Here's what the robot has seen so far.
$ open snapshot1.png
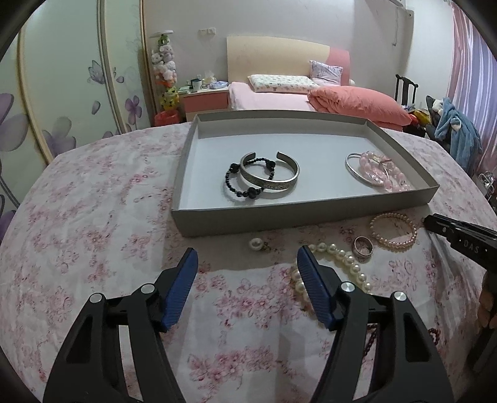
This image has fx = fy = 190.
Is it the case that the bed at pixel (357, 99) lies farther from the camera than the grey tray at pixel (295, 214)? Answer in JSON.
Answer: {"value": true}
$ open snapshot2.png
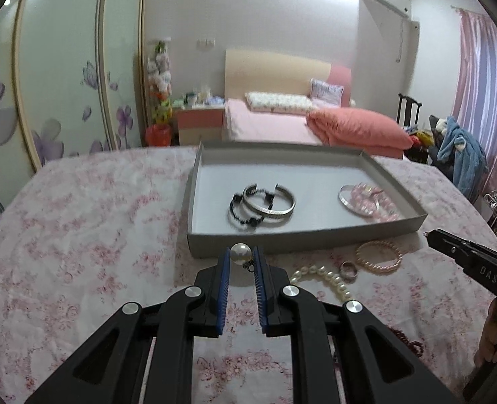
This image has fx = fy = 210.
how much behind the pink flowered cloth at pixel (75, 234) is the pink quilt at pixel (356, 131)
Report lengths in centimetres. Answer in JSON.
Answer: {"value_cm": 88.7}
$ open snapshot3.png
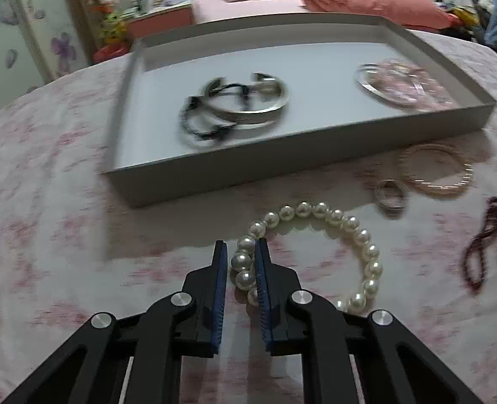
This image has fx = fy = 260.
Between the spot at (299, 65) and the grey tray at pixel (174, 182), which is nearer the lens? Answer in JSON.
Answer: {"value": "grey tray at pixel (174, 182)"}
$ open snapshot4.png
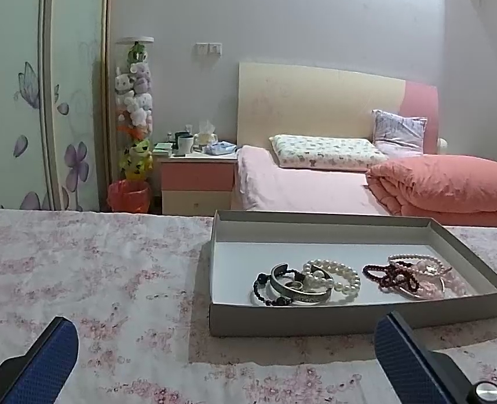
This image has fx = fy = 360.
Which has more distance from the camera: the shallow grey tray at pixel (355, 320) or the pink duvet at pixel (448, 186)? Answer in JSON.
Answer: {"value": "pink duvet"}
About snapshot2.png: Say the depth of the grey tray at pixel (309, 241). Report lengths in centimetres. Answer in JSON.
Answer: {"value_cm": 19.3}
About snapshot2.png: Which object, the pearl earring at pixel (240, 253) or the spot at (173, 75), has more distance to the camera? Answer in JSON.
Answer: {"value": "spot at (173, 75)"}
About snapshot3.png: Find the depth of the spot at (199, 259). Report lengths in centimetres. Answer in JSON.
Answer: {"value_cm": 12.9}
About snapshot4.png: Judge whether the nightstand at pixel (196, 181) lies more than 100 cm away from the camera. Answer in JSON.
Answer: {"value": true}
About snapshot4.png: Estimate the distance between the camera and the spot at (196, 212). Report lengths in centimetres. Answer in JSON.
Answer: {"value_cm": 214.6}
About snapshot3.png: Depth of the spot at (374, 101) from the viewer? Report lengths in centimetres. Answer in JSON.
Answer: {"value_cm": 19.2}
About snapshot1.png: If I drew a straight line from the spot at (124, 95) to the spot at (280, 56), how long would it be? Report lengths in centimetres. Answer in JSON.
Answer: {"value_cm": 157.8}
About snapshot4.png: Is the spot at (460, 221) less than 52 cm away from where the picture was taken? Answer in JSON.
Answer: {"value": false}
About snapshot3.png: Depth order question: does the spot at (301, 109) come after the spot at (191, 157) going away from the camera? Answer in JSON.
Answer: {"value": true}
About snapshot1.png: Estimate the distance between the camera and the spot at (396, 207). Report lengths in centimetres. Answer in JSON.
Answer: {"value_cm": 16.7}
